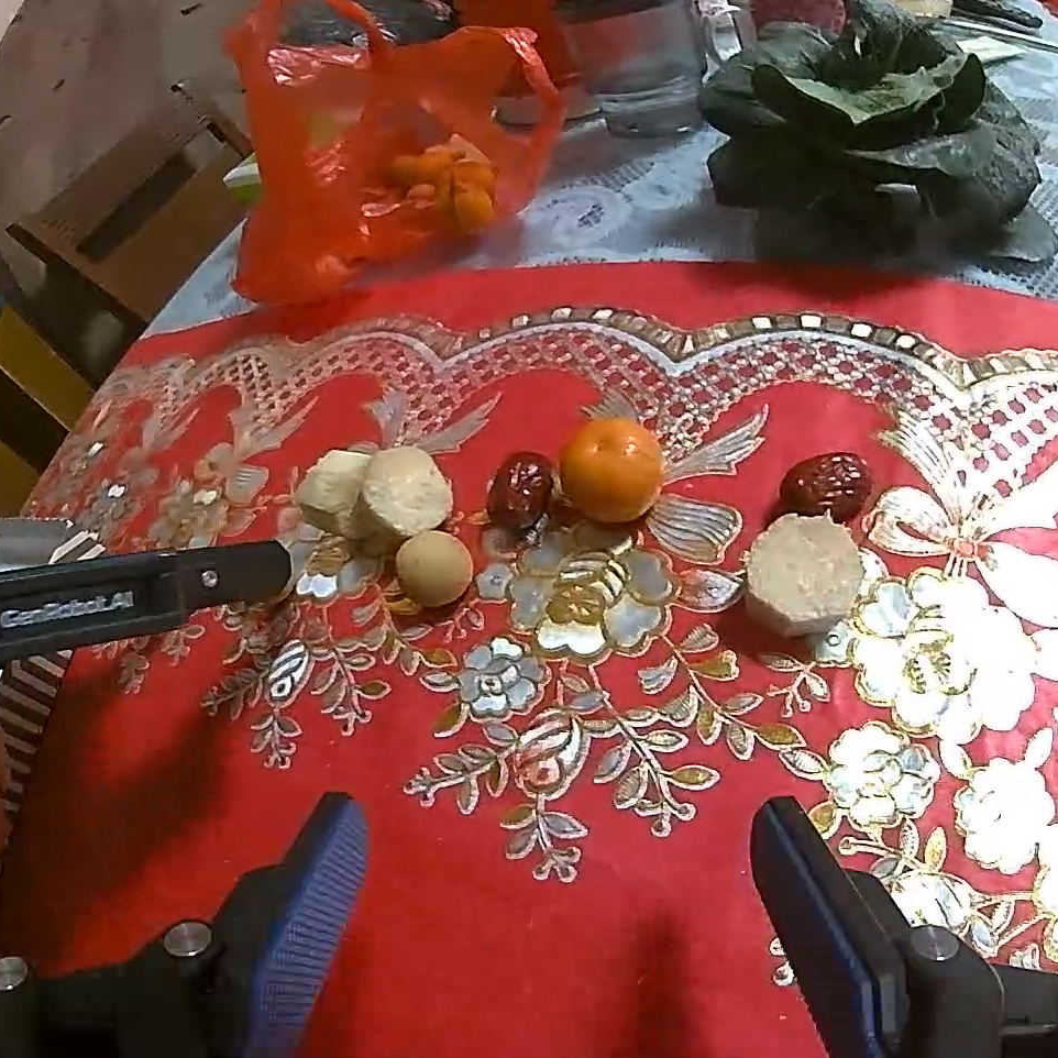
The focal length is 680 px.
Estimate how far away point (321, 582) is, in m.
0.247
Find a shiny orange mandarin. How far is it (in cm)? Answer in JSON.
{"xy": [613, 465], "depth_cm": 19.5}
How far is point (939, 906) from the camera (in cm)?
13.5
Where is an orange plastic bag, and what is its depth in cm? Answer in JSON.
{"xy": [332, 113], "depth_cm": 23.3}
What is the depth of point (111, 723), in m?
0.257
